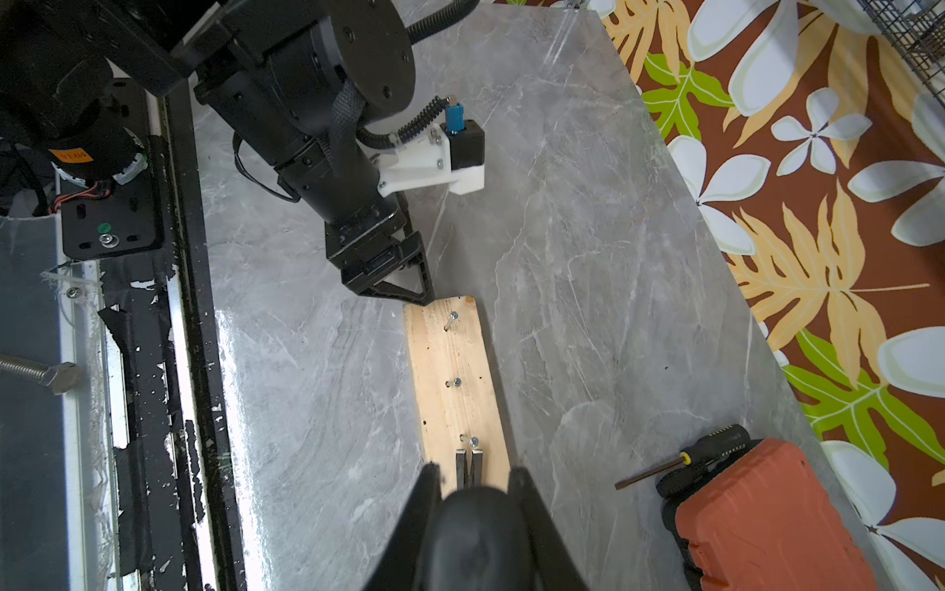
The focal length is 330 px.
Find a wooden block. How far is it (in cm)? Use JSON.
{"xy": [448, 353], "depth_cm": 33.8}
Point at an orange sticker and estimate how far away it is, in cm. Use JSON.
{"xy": [77, 154], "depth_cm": 29.6}
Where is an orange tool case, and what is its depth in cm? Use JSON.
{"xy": [753, 522], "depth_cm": 34.9}
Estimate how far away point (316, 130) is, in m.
0.19
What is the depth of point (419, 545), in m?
0.07
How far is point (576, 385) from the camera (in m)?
0.41
